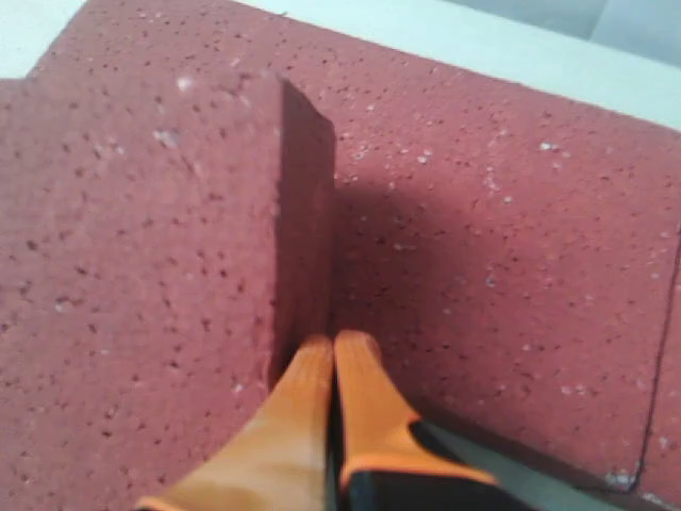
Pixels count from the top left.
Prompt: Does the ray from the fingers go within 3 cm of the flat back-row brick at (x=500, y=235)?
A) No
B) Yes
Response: A) No

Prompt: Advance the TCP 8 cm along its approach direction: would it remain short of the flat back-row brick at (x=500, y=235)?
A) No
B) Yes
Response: A) No

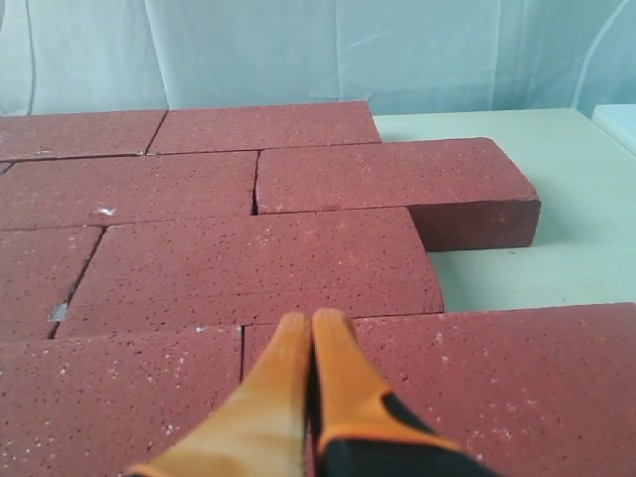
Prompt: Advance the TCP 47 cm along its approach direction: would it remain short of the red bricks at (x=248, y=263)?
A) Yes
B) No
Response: B) No

